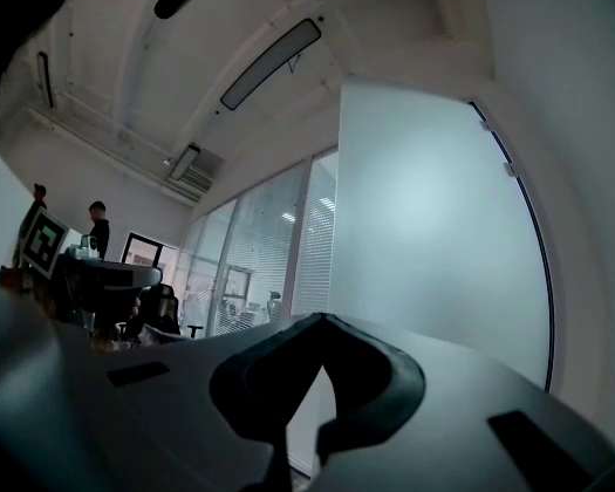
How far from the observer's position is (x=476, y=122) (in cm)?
58.7

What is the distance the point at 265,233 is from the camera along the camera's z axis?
61.34 inches

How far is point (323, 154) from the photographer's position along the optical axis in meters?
1.375

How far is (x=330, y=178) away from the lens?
1.235m

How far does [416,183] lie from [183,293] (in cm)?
347.0

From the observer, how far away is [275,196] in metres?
1.634

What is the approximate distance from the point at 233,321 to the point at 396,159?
170.8 centimetres

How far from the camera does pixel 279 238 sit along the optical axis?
1.408m

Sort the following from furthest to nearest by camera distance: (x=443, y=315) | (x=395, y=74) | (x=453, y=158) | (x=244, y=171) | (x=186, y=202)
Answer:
(x=186, y=202) > (x=244, y=171) > (x=395, y=74) > (x=453, y=158) > (x=443, y=315)

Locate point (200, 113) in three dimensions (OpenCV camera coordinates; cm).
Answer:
(-172.4, -198.6, 212.5)

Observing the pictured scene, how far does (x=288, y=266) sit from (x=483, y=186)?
1.175 meters

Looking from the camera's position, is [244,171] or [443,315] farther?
[244,171]

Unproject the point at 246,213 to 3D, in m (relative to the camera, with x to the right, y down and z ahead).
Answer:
(-0.682, -0.348, 1.924)

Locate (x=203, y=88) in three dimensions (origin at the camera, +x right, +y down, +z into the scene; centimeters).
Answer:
(-159.1, -219.0, 181.7)

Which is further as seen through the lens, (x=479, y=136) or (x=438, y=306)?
(x=479, y=136)

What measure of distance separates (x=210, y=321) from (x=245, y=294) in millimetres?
765

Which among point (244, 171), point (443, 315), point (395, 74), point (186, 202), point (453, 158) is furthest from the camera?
point (186, 202)

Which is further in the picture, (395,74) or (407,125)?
(395,74)

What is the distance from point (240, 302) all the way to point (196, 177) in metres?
3.252

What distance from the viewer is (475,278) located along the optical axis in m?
0.386

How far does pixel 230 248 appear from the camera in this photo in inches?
76.19

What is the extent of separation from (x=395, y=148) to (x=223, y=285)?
192.9cm

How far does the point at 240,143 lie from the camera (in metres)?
2.961
